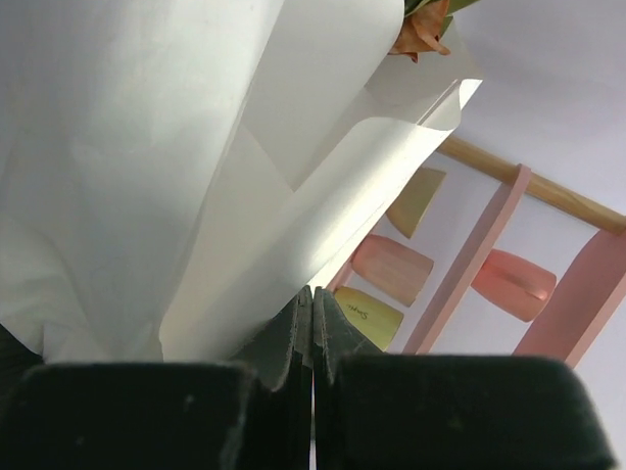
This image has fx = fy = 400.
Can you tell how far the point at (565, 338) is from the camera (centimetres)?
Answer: 54.3 cm
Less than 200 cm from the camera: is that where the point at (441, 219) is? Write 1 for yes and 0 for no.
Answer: 1
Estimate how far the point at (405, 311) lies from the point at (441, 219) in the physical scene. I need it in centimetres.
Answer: 35.2 cm
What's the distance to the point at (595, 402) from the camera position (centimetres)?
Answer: 86.0 cm
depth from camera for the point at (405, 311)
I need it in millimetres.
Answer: 684 mm
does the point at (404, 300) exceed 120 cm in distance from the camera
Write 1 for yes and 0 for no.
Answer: 0
